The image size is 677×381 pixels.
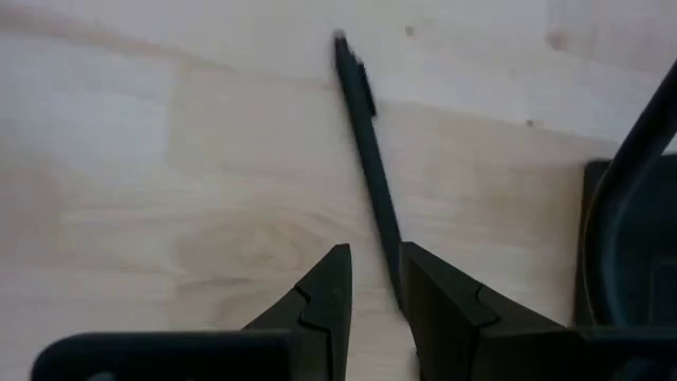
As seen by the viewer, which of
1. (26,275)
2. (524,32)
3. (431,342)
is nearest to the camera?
(431,342)

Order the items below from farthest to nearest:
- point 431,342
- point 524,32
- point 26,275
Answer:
point 524,32, point 26,275, point 431,342

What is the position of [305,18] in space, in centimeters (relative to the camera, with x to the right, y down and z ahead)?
(-1.7, -8.5, 16.5)

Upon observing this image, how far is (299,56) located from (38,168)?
123 mm

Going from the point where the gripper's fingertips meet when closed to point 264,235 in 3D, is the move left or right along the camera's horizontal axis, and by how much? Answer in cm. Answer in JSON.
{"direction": "left", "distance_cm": 4.6}

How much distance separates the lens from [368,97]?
171 millimetres

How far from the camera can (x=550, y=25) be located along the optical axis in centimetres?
19.4

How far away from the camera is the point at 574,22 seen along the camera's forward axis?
0.646 feet

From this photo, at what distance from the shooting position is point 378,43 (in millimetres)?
173

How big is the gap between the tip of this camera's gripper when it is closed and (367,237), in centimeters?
6.3

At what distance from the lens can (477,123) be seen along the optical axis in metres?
0.184

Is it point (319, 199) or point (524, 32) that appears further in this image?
point (524, 32)

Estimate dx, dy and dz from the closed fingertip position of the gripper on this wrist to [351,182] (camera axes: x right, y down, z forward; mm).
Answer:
(-5, -25, 61)

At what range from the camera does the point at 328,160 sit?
0.550 ft

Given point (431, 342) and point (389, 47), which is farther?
point (389, 47)

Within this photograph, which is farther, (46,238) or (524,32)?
(524,32)

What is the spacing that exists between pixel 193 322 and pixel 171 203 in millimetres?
55

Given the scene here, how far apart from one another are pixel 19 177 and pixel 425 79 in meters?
0.189

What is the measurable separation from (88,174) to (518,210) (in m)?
0.213

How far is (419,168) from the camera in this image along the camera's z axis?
178 millimetres

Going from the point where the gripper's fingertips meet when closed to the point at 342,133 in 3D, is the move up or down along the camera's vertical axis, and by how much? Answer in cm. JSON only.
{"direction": "up", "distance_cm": 4.9}

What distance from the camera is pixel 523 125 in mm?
190

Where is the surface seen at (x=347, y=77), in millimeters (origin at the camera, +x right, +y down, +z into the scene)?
(3, -56, 166)

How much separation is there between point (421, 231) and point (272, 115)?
0.310 ft

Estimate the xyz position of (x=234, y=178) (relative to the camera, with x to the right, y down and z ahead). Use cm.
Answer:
(-5.0, -0.7, 15.9)

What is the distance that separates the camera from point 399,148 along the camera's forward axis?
0.575ft
